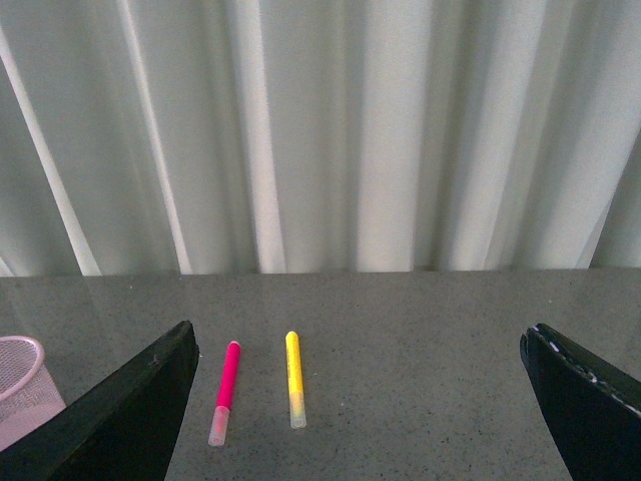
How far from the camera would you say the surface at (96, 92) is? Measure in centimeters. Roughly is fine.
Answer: 54 cm.
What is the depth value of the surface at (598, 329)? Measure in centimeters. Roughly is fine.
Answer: 52 cm.
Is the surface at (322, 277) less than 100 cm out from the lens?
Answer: Yes.
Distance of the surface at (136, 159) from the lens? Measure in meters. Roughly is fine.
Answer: 0.61 m.
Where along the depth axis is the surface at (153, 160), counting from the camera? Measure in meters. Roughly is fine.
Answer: 0.57 m.
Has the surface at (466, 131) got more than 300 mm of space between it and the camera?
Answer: Yes.
